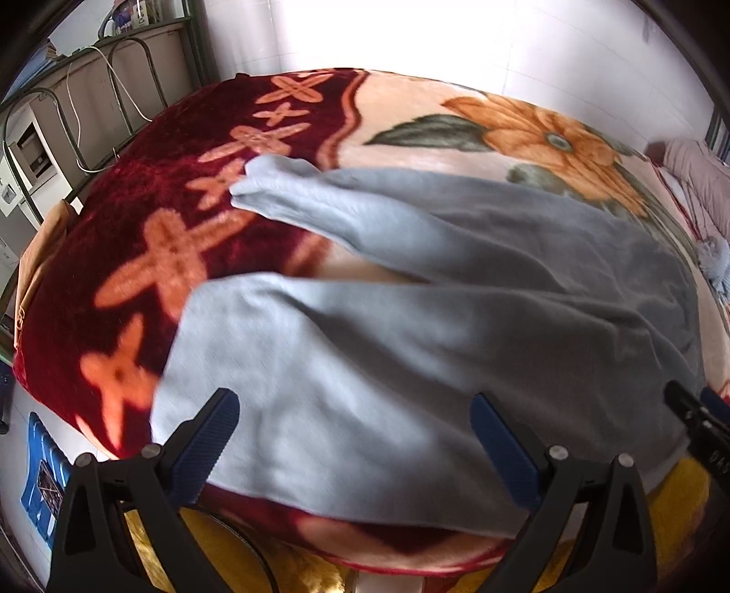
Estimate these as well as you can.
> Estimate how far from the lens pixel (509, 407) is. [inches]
5.6in
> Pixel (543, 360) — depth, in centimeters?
15.1cm
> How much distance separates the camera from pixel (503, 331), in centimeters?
15.4cm
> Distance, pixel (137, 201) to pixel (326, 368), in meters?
0.318m
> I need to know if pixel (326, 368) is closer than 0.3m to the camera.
yes
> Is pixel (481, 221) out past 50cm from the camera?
no
